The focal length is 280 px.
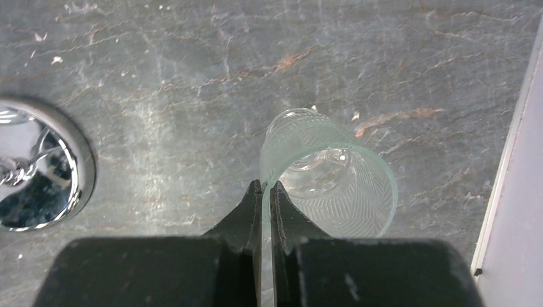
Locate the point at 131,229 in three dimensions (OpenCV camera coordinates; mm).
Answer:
(-162, 88, 322)

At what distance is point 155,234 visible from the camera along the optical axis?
324 mm

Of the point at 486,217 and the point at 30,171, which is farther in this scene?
the point at 486,217

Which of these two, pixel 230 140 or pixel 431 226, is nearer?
pixel 230 140

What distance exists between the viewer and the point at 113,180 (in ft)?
1.007

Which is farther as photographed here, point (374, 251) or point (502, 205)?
point (502, 205)

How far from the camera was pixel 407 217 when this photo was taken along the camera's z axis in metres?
0.337

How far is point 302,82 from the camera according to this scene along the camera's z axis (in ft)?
0.964

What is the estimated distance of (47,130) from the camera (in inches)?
10.88

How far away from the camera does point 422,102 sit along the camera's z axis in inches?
12.03

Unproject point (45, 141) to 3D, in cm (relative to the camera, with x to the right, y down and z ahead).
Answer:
(-22.8, -1.4, 27.9)

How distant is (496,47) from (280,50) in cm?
23.5

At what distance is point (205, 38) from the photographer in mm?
279

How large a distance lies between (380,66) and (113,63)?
0.278m

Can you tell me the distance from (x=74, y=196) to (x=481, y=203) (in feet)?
1.551

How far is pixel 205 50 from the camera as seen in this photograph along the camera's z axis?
28.2 centimetres

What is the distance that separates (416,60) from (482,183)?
0.570 feet

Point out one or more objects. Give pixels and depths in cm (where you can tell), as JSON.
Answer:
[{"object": "side wall", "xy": [519, 192], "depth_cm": 33.0}, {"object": "patterned glass", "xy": [333, 185]}]
